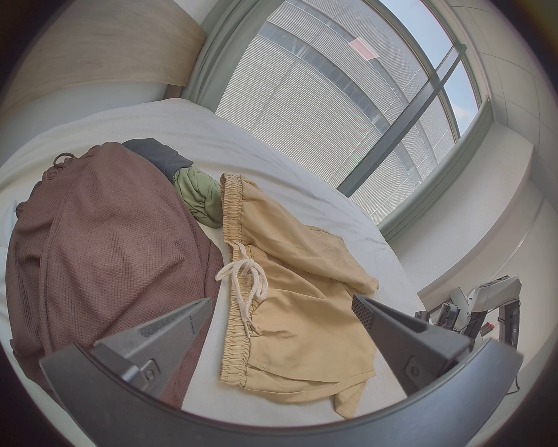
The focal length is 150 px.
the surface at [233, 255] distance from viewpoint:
20.8 centimeters
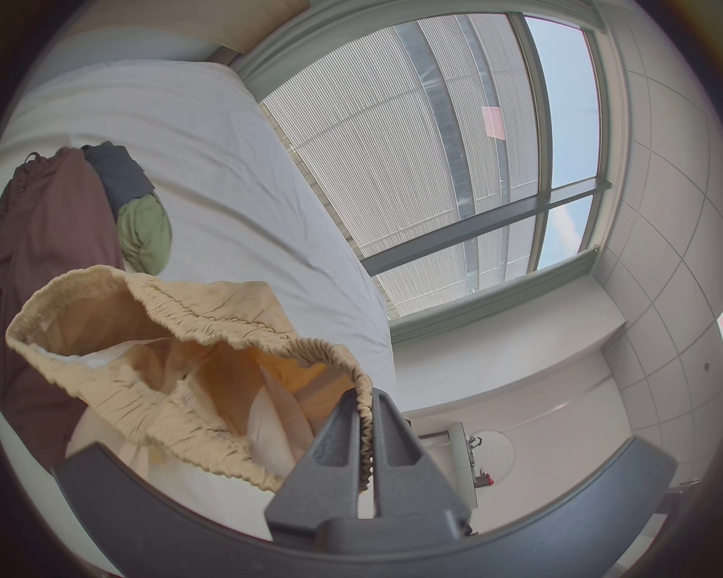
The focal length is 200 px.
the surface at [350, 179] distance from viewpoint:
113.0 centimeters
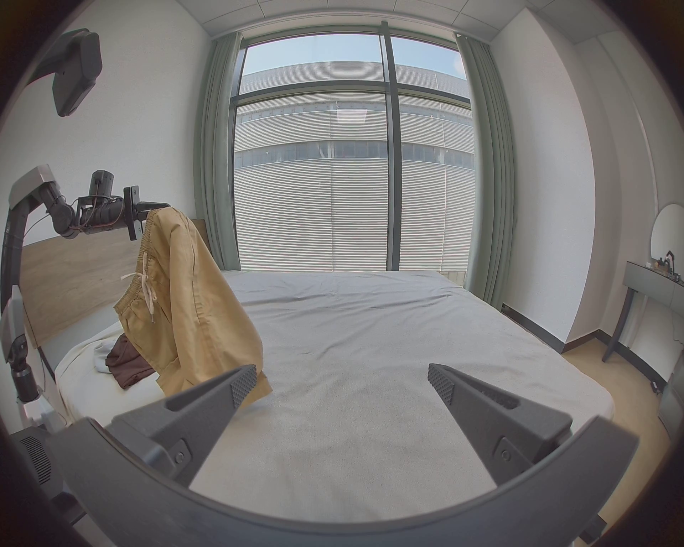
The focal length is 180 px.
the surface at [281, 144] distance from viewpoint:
135.8 centimeters
